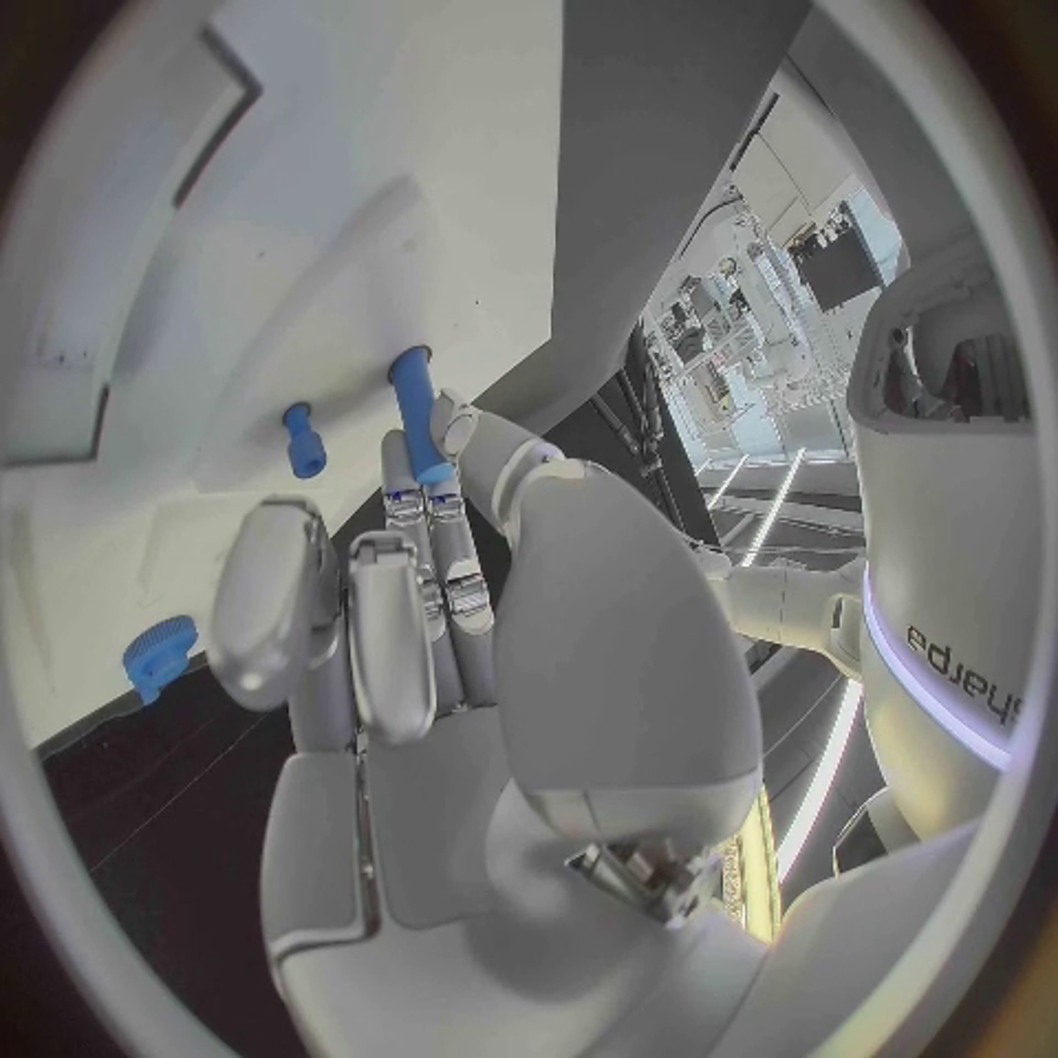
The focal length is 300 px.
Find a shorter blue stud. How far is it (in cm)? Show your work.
Position in the image: (307, 450)
Opposite edges: (295, 406), (312, 477)
Span in the image = √((312 − 295)² + (477 − 406)²) = 73 px
True span ≈ 2.3 cm
Distance = focal length × true span ÷ span in the image = 300 × 2.3 ÷ 73 = 9.5 cm
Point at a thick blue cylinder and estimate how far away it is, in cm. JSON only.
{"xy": [408, 373], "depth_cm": 11.0}
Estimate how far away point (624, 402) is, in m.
0.665
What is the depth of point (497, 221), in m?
0.085
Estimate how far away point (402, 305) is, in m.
0.091
